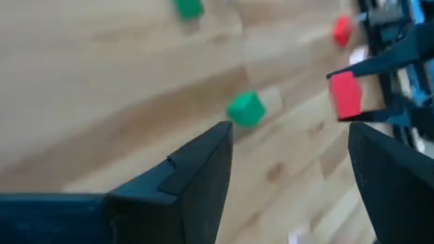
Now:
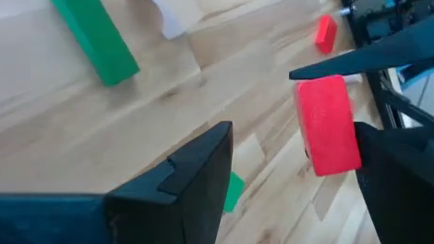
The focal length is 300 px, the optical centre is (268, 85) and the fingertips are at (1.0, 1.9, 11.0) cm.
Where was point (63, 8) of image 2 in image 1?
out of view
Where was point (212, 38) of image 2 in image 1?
[254, 9]
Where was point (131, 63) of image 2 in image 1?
[200, 6]
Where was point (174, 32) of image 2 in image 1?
out of view
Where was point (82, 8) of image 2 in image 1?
out of view
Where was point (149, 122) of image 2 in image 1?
[204, 51]
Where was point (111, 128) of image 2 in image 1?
[181, 46]
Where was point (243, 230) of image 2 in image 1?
[260, 155]
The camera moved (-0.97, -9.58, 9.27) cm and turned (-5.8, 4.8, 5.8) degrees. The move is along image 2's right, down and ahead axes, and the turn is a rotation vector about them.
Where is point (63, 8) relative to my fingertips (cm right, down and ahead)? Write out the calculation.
Match in image 1: out of view, so can't triangulate
Estimated depth ≈ 20.3 cm
Right of the camera ≈ -14.1 cm
Down from the camera ≈ -5.2 cm
From the fingertips = (right, down, depth) - fingertips = (-14.1, -5.2, 20.3) - (1.0, 1.9, 11.0) = (-15.1, -7.1, 9.3) cm
Between the fingers? no
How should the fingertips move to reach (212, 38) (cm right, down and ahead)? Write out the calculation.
Match in image 1: (254, 9)
Lens distortion: small
Corrected for the turn = (254, 9) rotated by (5.8, -4.8, -5.8) degrees = (218, -22)
Shift in y = -22 - 38 = -60 px
Pixels from centre = -22 - 85 = -107 px
Depth = (focal length · move down - pixels from centre · move ahead) / shift = (300 · (-9.58) - (-107) · 9.27) / (-60) = (-2874 - (-991.89)) / (-60) = -1882.11 / (-60) = 31.4 cm
Right of the camera = (x - centre x) · depth / focal length = (212 - 268) · 31.4 / 300 = -5.9 cm
Down from the camera = (y - centre y) · depth / focal length = (38 - 85) · 31.4 / 300 = -4.9 cm
From the fingertips = (right, down, depth) - fingertips = (-5.9, -4.9, 31.4) - (1.0, 1.9, 11.0) = (-6.9, -6.8, 20.4) cm
Between the fingers? no
